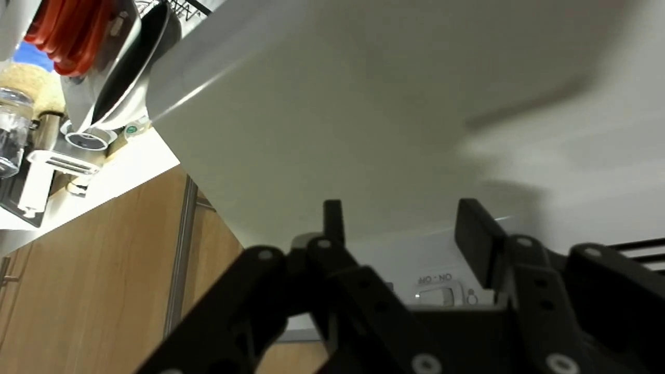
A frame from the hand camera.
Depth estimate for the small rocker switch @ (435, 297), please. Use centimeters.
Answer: Around 22.2 cm.
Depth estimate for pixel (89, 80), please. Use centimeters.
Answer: Around 56.0 cm.
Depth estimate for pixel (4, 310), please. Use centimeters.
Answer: Around 76.4 cm.
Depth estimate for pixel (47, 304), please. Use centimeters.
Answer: Around 62.1 cm.
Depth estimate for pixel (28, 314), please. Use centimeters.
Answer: Around 66.5 cm.
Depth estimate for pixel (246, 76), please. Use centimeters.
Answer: Around 18.5 cm.
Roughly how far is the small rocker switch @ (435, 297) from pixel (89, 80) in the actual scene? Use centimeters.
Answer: That's roughly 58.2 cm.
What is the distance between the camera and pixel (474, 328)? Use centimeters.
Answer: 9.0 cm, roughly.
